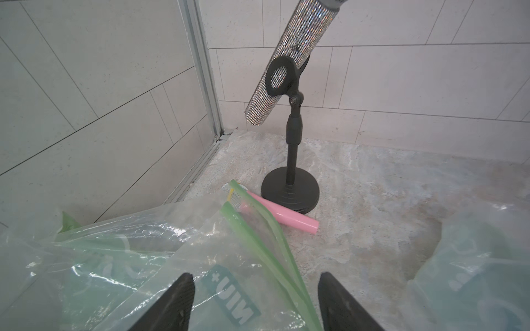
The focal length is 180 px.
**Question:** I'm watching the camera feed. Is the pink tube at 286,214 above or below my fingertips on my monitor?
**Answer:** above

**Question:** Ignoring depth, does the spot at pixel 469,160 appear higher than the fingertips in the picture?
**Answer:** yes

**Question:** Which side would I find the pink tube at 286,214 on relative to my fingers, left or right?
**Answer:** right

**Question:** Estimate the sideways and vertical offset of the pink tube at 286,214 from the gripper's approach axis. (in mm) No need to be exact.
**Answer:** 48 to the right; 106 down

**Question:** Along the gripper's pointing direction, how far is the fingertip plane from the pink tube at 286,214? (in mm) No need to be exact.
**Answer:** 180

